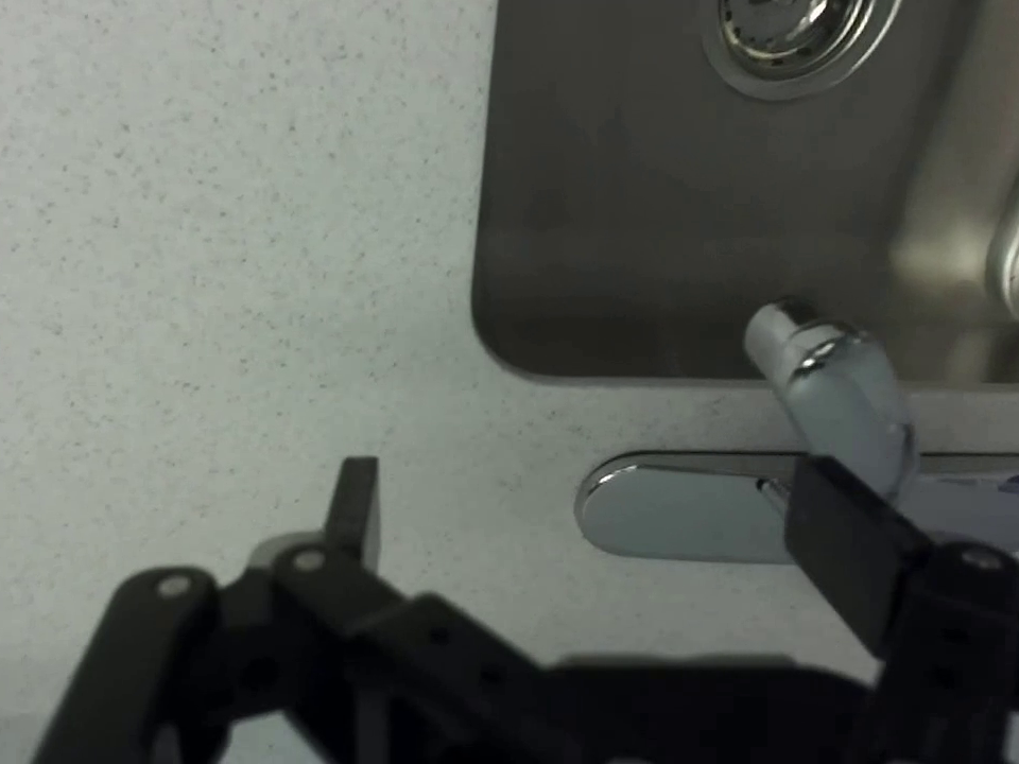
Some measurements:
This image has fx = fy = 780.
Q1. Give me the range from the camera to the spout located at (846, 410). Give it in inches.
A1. 7.4 inches

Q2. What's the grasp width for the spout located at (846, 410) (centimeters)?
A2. 2.6 centimeters

